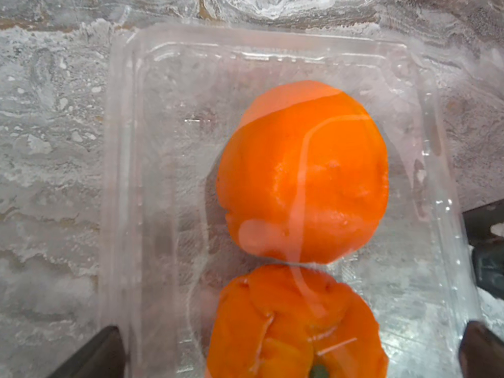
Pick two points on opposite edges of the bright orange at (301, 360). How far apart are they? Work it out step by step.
Physical size ≈ 6.2 cm
Opposite edges: (207, 360), (387, 360)
Apparent size = 387 - 207 = 180 px
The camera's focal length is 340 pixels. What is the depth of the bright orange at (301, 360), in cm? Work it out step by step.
Depth = focal length · physical size / apparent size = 340 · 6.2 / 180 = 11.7 cm
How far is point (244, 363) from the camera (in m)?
0.11
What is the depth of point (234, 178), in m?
0.13
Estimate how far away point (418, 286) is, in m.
0.20
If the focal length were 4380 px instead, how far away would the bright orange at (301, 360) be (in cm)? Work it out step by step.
Depth = focal length · physical size / apparent size = 4380 · 6.2 / 180 = 150.9 cm
